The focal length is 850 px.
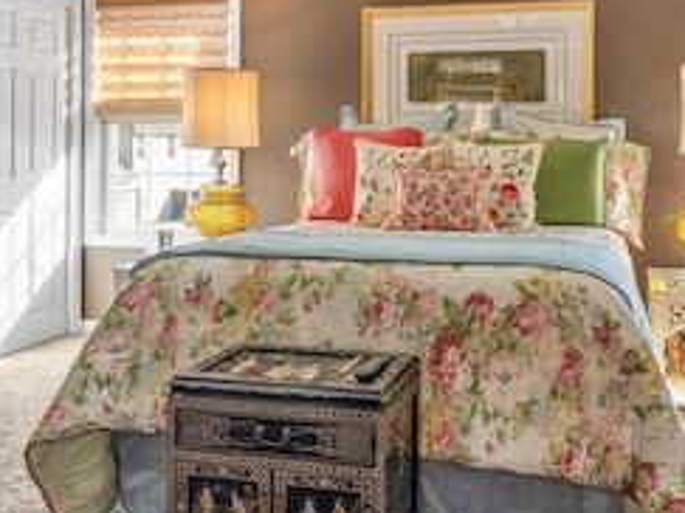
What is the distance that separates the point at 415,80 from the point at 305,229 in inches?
65.0

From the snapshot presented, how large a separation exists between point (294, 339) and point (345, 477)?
19.6 inches

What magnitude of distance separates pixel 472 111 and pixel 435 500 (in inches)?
96.3

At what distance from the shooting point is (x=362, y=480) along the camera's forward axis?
201cm

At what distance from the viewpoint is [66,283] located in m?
5.33

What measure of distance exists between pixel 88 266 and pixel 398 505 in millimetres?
3680

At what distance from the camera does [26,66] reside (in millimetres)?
4845

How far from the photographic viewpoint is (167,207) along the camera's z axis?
5.28 m

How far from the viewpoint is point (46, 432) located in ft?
8.23

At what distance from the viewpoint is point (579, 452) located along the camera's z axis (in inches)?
83.3

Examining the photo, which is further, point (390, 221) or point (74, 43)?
point (74, 43)

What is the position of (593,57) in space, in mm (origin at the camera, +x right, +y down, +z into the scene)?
(1306, -1033, 4235)

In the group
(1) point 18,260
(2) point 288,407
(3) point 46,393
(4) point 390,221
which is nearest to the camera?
(2) point 288,407

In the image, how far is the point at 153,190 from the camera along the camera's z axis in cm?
536

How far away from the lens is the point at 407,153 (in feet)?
11.3

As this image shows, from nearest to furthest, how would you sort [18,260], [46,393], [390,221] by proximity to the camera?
[390,221] → [46,393] → [18,260]

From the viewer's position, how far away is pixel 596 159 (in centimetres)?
361

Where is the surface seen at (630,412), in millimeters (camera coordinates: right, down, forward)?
(714, 379, 2097)

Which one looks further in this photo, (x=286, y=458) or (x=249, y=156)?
(x=249, y=156)

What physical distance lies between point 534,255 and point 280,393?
819mm

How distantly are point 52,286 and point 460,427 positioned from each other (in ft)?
11.8

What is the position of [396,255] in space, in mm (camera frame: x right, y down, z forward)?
(162, -12, 2466)

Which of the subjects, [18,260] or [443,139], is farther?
[18,260]
